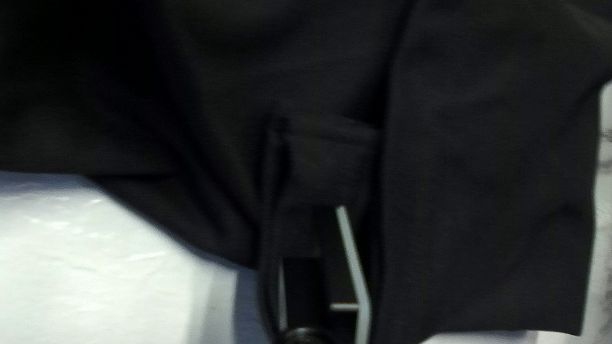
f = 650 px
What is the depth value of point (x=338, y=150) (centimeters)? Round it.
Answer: 20 cm
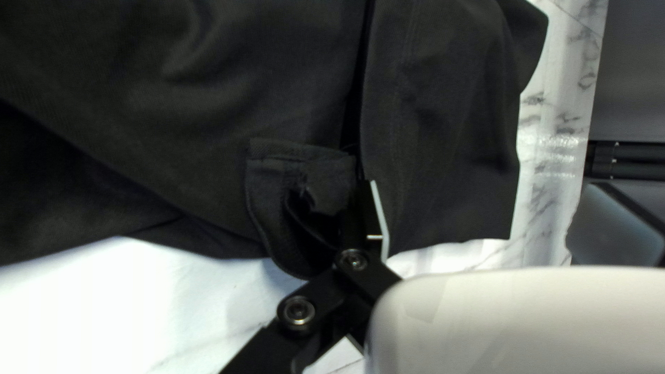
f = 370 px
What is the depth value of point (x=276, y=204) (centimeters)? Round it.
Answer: 16 cm
